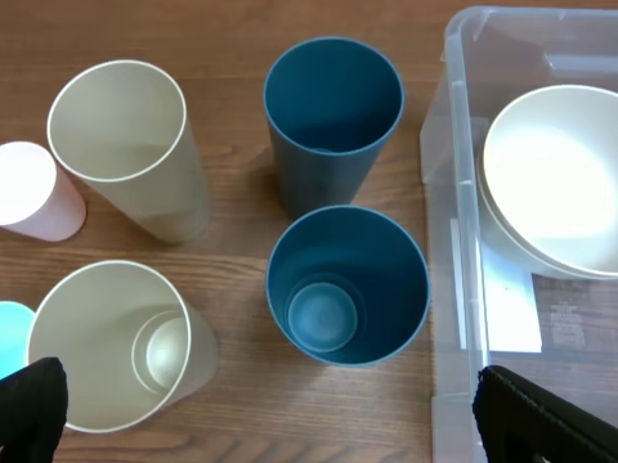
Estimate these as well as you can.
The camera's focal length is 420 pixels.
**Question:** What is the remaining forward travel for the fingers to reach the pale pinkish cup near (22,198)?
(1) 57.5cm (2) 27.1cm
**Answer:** 2

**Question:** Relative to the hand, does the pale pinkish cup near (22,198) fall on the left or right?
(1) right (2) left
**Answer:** 2

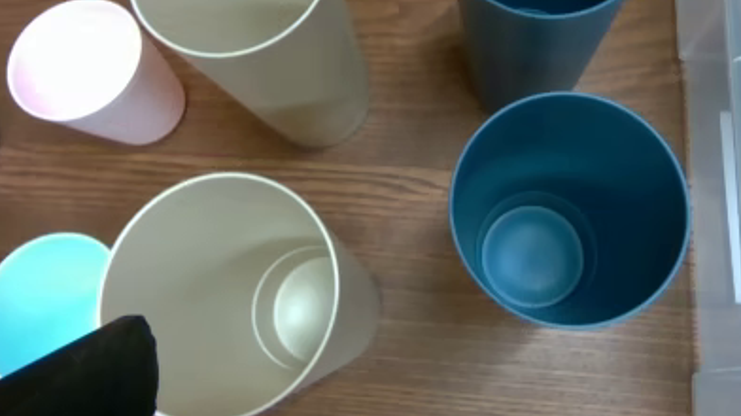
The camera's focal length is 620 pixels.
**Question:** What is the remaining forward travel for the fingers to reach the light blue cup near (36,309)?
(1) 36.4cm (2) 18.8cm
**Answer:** 2

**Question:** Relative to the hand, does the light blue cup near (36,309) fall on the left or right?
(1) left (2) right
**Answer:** 1

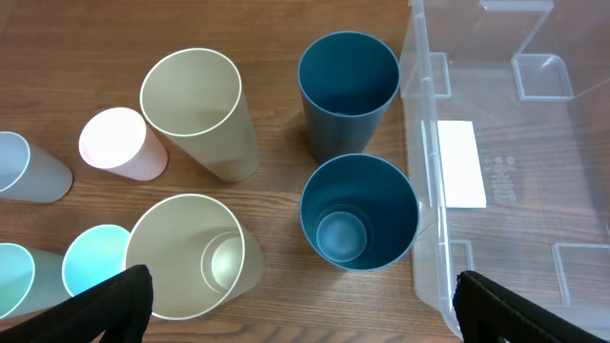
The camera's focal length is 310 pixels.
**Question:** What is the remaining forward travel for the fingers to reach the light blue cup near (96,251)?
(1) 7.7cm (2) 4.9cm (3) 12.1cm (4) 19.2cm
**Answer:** 4

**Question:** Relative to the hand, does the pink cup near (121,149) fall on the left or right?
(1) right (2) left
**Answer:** 2

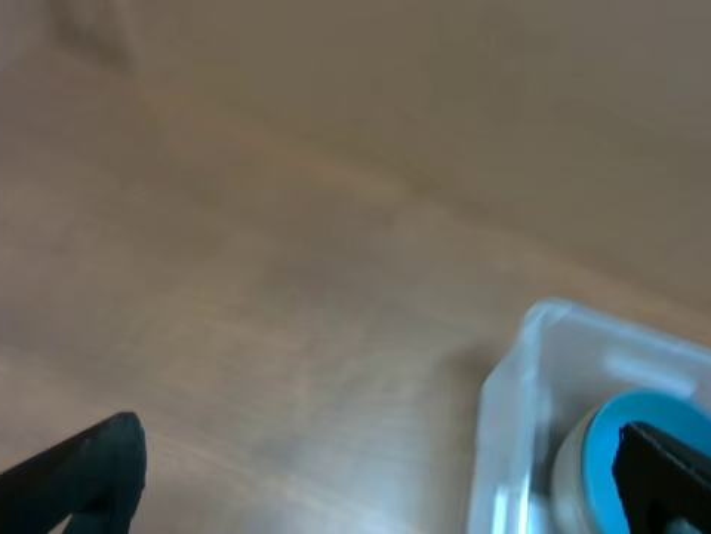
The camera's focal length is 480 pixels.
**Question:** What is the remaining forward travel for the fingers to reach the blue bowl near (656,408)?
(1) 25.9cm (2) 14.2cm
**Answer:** 1

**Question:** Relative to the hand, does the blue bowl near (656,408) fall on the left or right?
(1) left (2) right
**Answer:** 2

